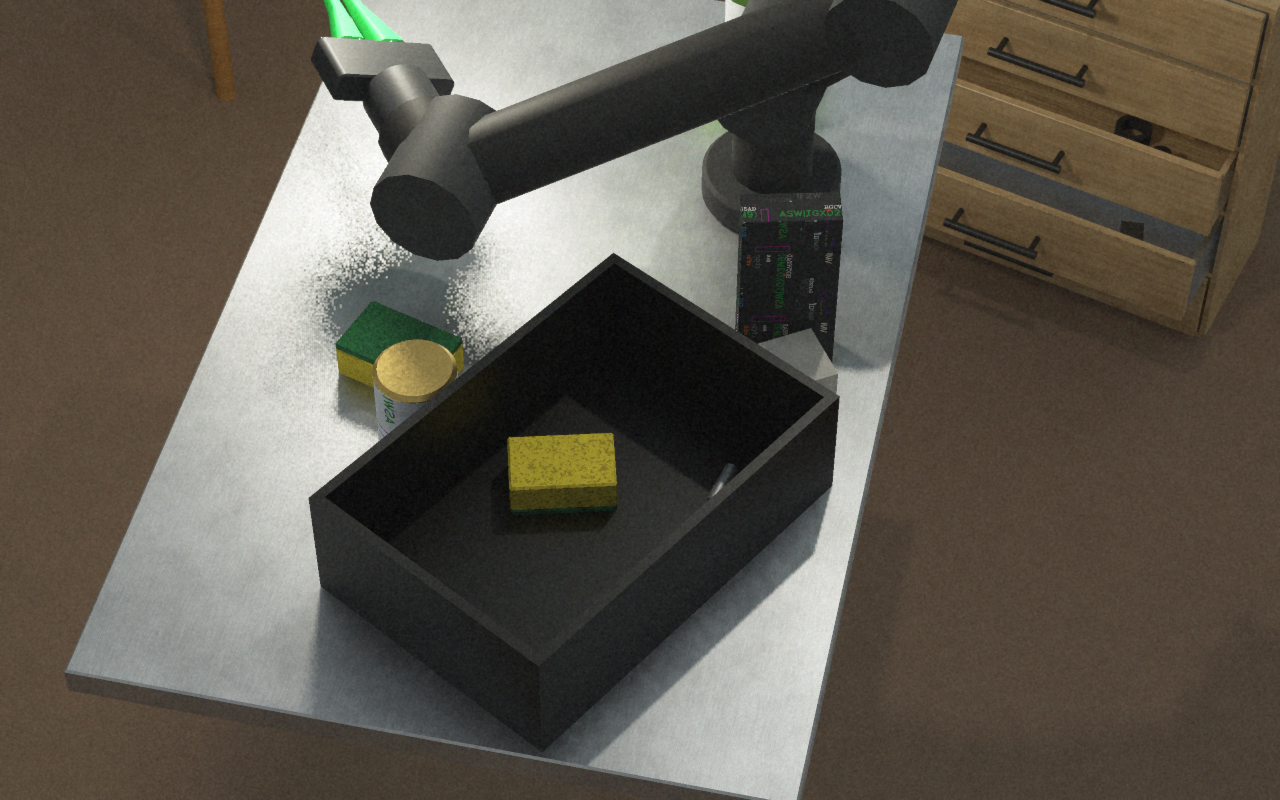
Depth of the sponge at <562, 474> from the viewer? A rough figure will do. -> 2.5 m.
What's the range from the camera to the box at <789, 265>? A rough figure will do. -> 2.5 m.
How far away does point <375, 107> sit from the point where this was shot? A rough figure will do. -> 2.6 m.
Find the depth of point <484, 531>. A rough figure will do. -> 2.5 m.
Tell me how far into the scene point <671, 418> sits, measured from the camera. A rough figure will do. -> 2.5 m.
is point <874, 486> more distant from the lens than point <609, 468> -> Yes.
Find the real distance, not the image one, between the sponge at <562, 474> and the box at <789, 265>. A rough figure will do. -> 0.3 m.
